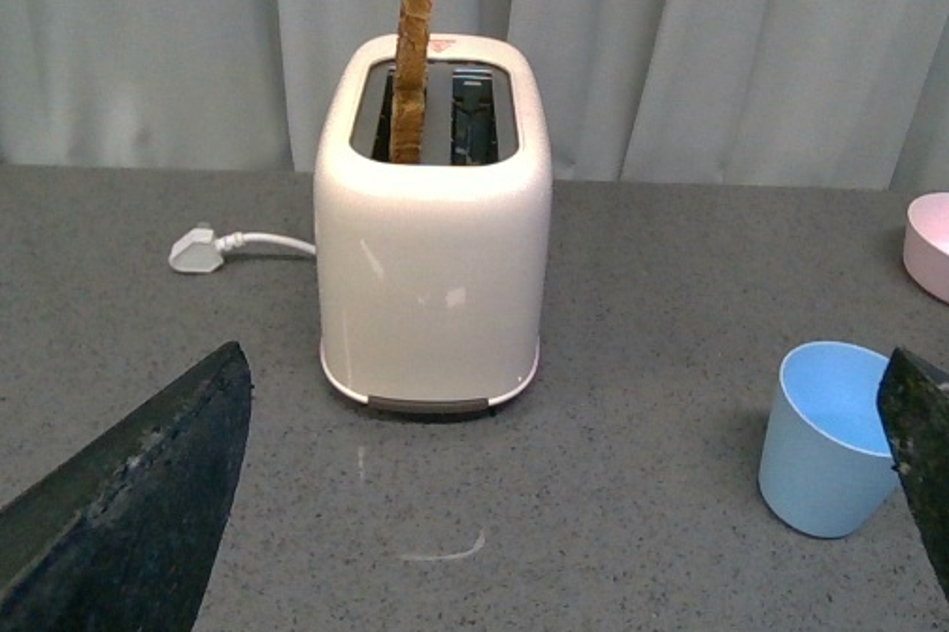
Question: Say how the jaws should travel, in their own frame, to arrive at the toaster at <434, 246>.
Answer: Left 0.037 meters, down 0.129 meters, forward 0.247 meters.

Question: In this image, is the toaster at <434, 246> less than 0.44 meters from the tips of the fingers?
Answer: Yes.

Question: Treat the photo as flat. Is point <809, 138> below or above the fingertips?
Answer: Above.

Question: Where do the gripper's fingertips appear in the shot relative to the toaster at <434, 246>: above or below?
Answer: Below.

